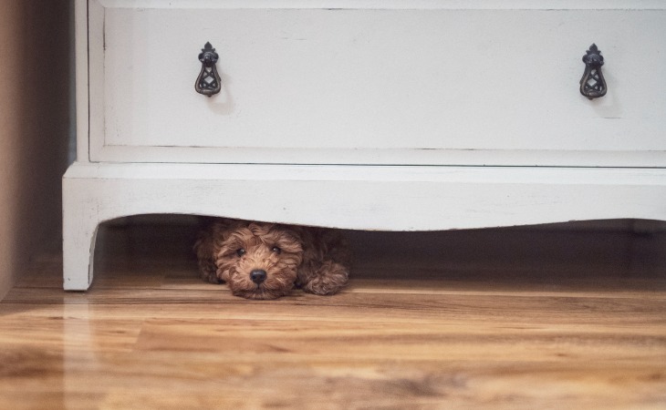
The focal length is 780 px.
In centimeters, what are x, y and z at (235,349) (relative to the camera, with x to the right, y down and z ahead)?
(-13, 19, 103)

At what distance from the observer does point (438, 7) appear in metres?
1.17

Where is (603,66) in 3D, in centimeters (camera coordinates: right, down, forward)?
(41, -21, 119)

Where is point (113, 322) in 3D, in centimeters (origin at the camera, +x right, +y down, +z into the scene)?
(-32, 17, 112)

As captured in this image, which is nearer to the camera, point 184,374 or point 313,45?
point 184,374

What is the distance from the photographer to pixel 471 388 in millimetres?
919

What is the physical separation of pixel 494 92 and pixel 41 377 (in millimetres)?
753

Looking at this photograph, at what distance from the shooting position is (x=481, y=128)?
3.96 ft

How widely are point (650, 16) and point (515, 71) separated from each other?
0.21m

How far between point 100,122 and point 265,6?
31 centimetres

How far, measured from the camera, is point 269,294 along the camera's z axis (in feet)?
4.07

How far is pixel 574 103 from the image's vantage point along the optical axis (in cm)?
120

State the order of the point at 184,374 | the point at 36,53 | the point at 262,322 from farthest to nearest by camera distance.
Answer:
the point at 36,53 > the point at 262,322 > the point at 184,374

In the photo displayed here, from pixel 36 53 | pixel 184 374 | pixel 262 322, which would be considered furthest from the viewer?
pixel 36 53

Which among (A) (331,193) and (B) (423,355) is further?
(A) (331,193)

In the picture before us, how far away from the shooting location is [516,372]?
3.18 feet

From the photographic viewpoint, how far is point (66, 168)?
169 cm

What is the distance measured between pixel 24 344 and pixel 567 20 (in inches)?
35.5

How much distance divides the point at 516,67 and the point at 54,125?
0.92 metres

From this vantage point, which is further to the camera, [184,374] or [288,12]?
[288,12]

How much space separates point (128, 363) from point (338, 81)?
0.52 m

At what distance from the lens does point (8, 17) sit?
1199mm

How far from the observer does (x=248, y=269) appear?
1.22m
